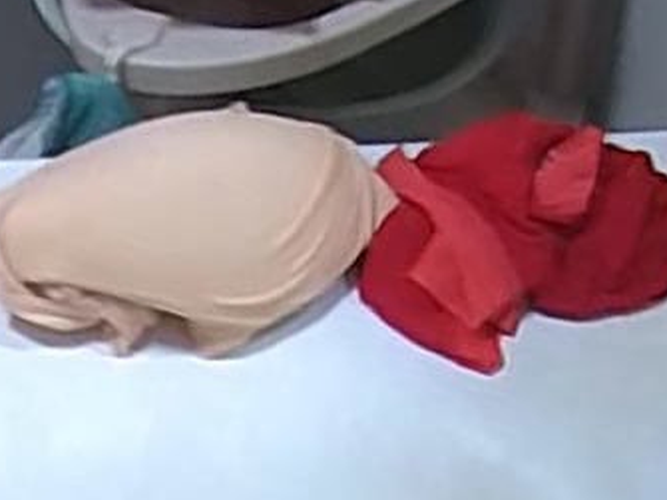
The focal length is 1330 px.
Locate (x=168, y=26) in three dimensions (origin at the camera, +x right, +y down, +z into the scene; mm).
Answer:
(-84, -114, 669)

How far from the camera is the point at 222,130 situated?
537mm

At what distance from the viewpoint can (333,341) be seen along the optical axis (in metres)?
0.522

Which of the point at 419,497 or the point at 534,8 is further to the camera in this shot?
the point at 534,8

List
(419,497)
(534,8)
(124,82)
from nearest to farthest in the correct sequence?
1. (419,497)
2. (124,82)
3. (534,8)

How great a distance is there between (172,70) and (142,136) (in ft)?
0.420

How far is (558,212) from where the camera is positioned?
0.530 m

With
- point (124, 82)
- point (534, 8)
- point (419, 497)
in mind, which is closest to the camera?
point (419, 497)

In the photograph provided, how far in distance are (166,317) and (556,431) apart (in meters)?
0.148

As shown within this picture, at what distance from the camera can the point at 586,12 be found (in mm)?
968

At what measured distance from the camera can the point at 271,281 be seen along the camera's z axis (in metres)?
0.509

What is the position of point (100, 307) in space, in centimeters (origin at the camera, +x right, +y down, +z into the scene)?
(-8.8, 2.2, 50.0)

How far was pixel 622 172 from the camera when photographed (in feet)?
1.802

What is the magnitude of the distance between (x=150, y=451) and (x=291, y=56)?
0.252 meters

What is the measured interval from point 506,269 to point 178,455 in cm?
14.2

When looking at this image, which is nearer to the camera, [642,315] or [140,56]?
[642,315]

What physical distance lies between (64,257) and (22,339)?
4.7 centimetres

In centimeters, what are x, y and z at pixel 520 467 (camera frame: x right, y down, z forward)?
(6.5, 7.6, 49.3)

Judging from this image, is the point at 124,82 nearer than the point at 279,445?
No

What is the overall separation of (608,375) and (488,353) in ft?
0.141

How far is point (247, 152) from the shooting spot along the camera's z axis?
0.527 m

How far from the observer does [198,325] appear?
0.509 metres

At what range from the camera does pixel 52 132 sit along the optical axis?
62.8 cm
